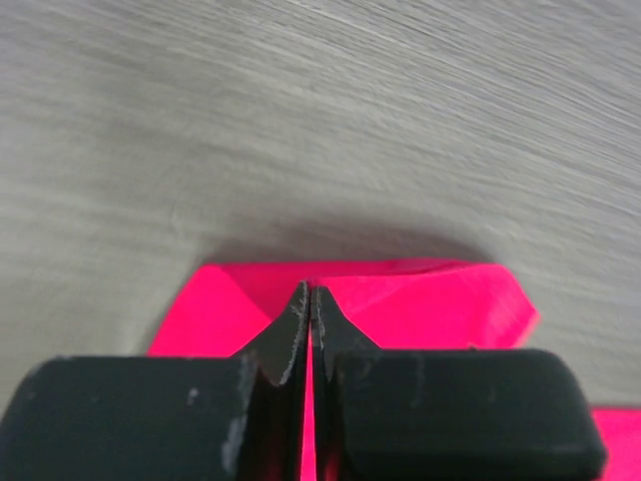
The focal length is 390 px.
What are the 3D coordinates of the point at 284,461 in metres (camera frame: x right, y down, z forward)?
(-0.006, 0.035, 0.063)

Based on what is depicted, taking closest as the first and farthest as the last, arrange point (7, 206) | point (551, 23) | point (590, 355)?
point (7, 206), point (551, 23), point (590, 355)

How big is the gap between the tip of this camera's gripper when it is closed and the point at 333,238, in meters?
0.066

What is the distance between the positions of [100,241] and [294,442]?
15.9 cm

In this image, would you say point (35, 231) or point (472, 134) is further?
point (472, 134)

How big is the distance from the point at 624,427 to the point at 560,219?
0.644 ft

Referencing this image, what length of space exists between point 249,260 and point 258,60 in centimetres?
9.6

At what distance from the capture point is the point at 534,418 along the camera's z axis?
31 millimetres

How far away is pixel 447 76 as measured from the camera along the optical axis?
208mm

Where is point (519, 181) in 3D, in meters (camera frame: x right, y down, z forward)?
(0.119, -0.036, 0.235)

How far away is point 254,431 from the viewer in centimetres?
3.6

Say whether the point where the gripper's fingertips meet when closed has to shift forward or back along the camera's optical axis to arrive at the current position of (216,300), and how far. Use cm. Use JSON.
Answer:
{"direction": "forward", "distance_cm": 4.5}

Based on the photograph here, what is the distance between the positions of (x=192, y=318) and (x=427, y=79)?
172 millimetres

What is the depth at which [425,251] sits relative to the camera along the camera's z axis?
0.749 feet

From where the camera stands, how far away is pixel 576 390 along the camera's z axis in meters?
0.033

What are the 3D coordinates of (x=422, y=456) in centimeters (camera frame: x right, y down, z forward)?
(0.8, 1.6, 2.9)

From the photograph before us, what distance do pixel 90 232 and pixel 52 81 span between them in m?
0.065

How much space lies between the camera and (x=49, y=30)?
0.519 ft

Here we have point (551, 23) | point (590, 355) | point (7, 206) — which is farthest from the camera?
point (590, 355)

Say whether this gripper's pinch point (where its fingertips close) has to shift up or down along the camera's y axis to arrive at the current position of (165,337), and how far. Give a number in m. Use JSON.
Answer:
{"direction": "down", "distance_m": 0.029}

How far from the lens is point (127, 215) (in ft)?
0.597

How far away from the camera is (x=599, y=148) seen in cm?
24.5

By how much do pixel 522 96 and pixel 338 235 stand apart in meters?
0.133

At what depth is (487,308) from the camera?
0.232 metres

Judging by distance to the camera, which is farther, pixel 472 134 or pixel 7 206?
pixel 472 134

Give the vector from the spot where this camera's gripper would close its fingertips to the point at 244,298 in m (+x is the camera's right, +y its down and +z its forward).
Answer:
(-0.035, 0.009, 0.046)
